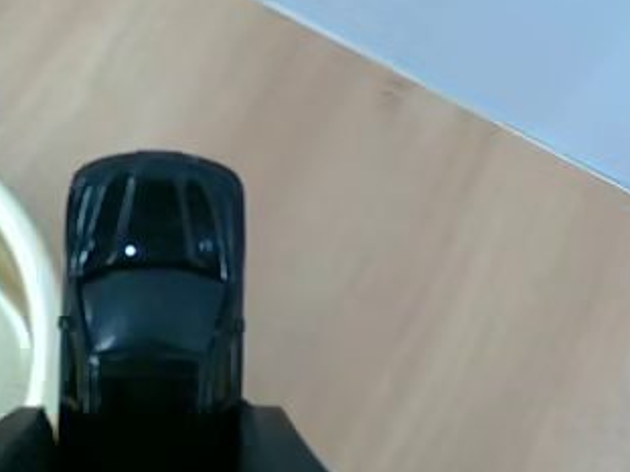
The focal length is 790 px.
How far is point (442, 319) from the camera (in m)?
0.309
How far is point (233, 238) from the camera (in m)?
0.116
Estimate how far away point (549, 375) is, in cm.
30.2
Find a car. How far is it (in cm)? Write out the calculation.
Pixel: (152, 325)
Opposite edges: (62, 381), (242, 384)
Size in pixels = sqrt((242 - 62)^2 + (384 - 381)^2) = 180 px
Real size: about 2.6 cm
Depth = focal length * real size / size in pixels = 790 * 2.6 / 180 = 11.4 cm
